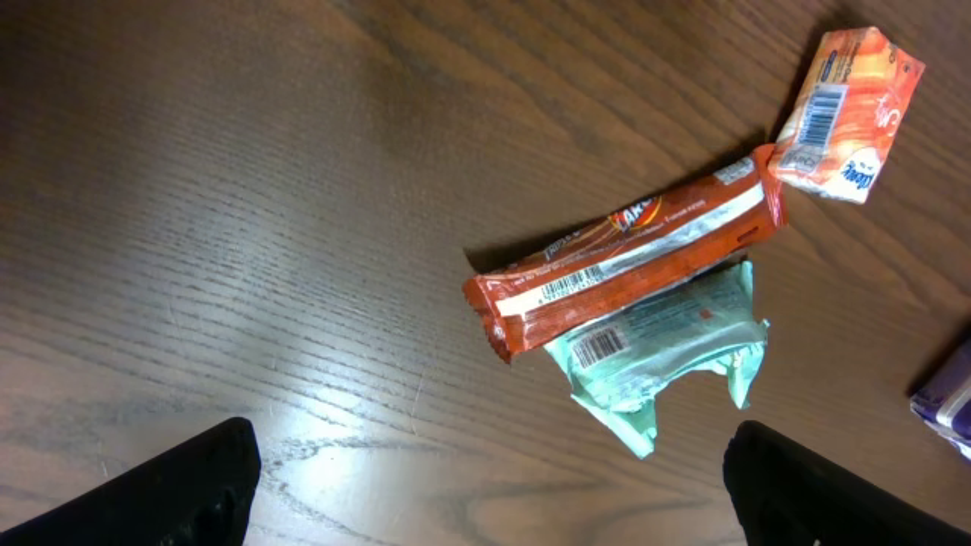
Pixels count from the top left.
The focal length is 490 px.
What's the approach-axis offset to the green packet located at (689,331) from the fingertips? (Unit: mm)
~137mm.
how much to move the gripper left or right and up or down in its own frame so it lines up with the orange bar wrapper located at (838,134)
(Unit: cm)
Right 16.6cm, up 3.0cm.
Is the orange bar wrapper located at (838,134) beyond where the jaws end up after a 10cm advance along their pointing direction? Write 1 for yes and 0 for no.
1
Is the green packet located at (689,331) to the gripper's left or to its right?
Right.
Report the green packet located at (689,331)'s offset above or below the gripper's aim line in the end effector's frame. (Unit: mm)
Down 61mm.
